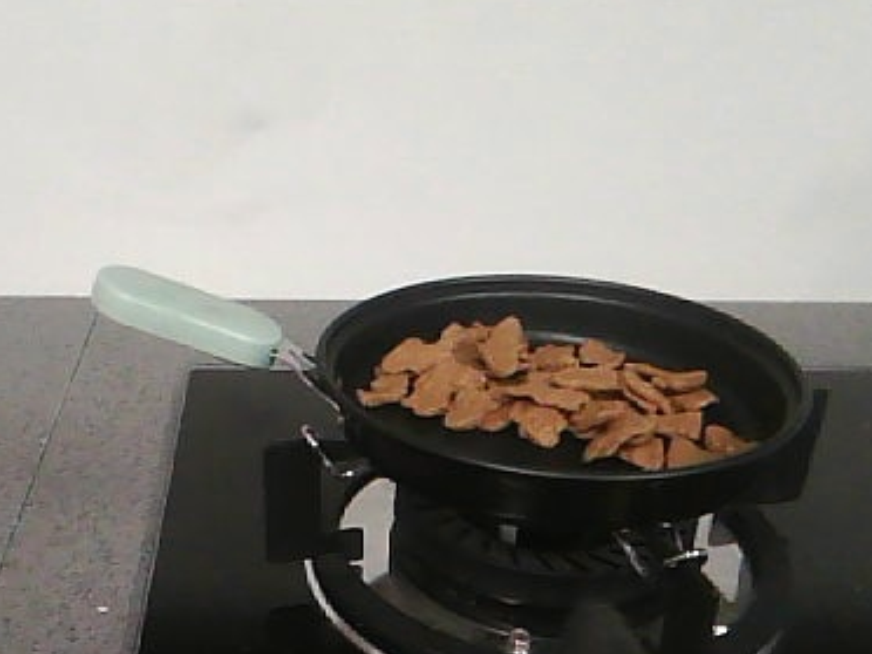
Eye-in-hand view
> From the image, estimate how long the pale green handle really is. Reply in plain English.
Best guess, 6.4 cm.
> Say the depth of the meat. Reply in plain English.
Somewhere near 40.5 cm.
